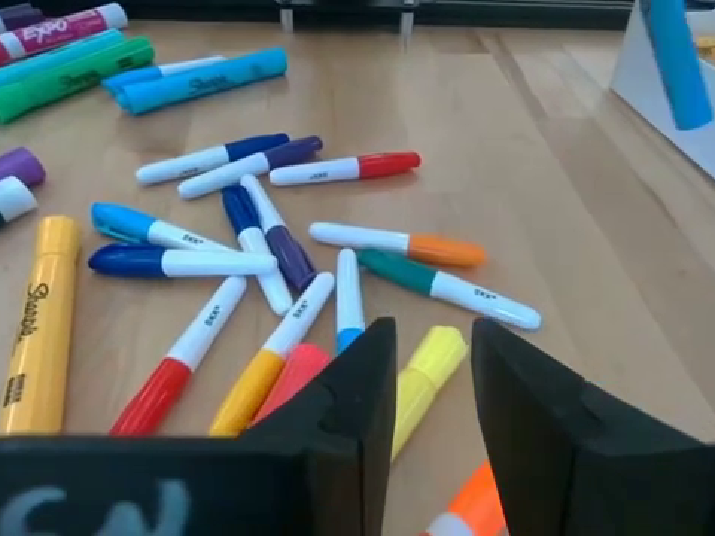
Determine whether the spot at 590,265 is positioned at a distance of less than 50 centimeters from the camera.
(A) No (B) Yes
B
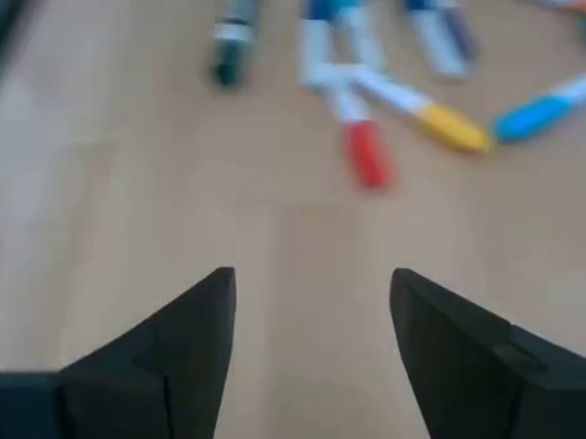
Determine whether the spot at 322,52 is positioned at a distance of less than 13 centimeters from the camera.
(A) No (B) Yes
A
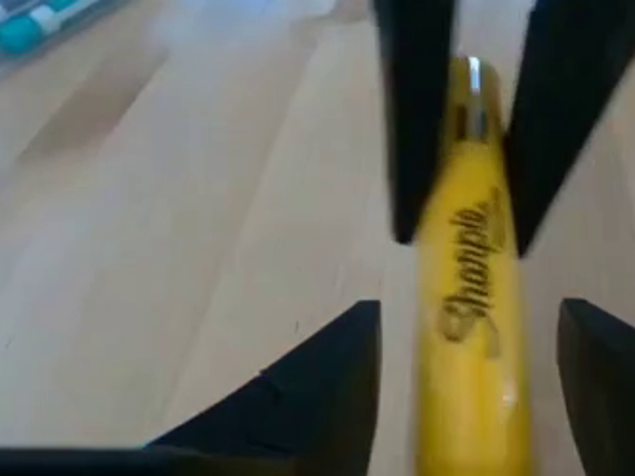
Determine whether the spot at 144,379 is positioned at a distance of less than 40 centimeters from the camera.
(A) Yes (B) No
A
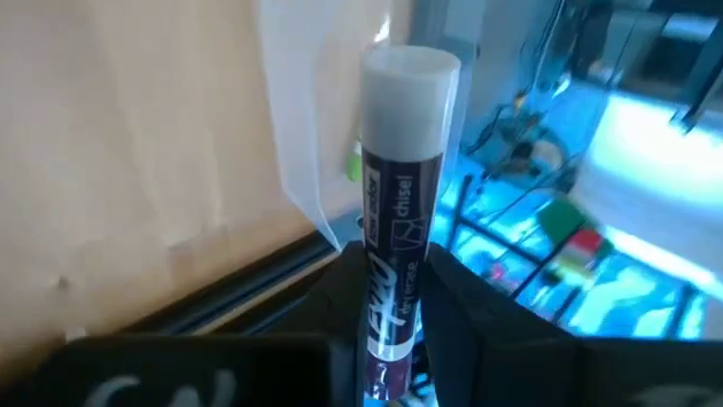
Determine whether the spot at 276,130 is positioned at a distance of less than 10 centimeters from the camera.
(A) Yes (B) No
B
